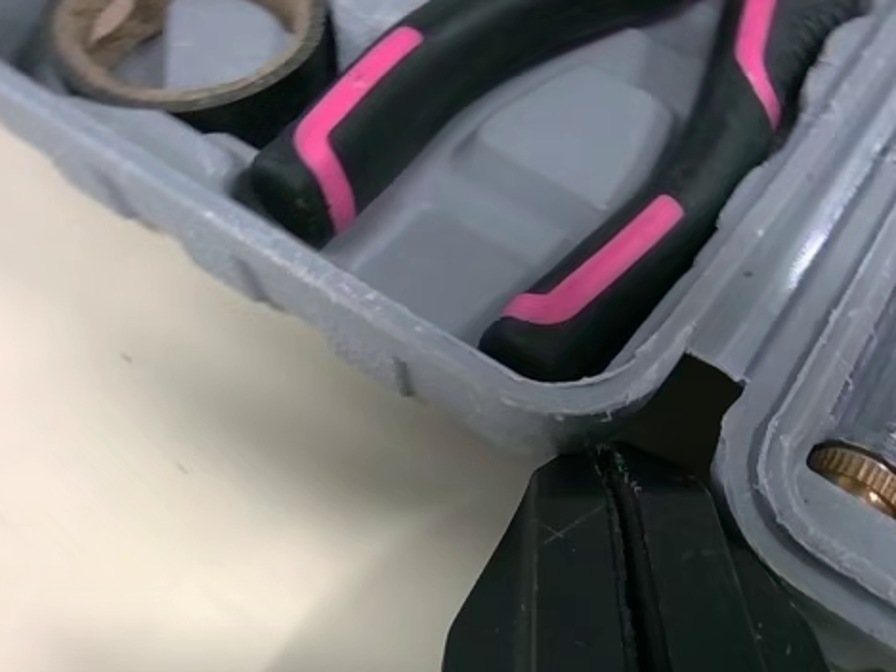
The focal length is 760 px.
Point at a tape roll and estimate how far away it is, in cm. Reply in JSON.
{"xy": [111, 10], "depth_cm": 11.5}
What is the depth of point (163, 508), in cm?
9.6
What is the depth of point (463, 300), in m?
0.102
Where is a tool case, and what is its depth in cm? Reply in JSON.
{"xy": [778, 308], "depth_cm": 9.2}
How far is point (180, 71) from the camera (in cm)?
11.2
